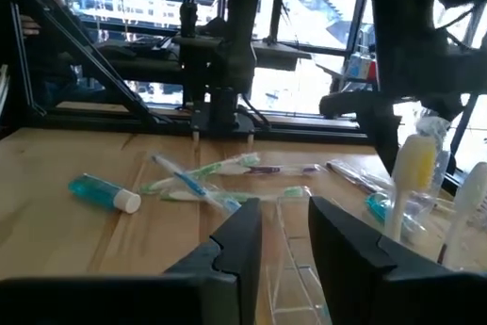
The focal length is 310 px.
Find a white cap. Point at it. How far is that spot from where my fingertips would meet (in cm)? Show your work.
Where the fingertips would meet: at (289, 207), depth ≈ 10.9 cm
White cap: at (127, 201), depth ≈ 34.5 cm
Ahead = object depth - fingertip depth = 34.5 - 10.9 = 23.6 cm
Right of the fingertips ≈ -16.1 cm
Down from the fingertips ≈ 3.3 cm
Total distance = sqrt(ahead^2 + right^2 + down^2) = sqrt(23.6^2 + (-16.1)^2 + 3.3^2) = 28.8 cm
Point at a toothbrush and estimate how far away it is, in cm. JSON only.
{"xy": [473, 196], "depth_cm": 16.5}
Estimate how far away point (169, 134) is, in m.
0.597
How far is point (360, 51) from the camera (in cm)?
348.1
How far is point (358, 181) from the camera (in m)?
0.498
